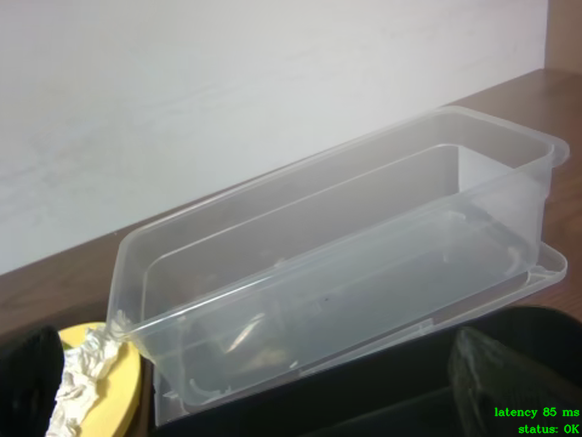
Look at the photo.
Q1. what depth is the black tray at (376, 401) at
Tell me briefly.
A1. It's roughly 25.5 centimeters from the lens.

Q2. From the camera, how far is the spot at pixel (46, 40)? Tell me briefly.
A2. It's roughly 47.1 centimeters from the lens.

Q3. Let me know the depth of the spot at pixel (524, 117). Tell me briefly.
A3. Somewhere near 54.5 centimeters.

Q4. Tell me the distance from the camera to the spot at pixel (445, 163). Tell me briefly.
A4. 38.4 centimeters.

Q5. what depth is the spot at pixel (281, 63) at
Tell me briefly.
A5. Roughly 55.8 centimeters.

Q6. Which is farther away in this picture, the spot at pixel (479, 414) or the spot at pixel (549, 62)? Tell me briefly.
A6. That's the spot at pixel (549, 62).

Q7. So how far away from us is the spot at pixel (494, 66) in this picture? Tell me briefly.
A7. Estimated at 64.1 centimeters.

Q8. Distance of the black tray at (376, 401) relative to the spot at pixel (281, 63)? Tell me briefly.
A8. Around 45.7 centimeters, point to point.

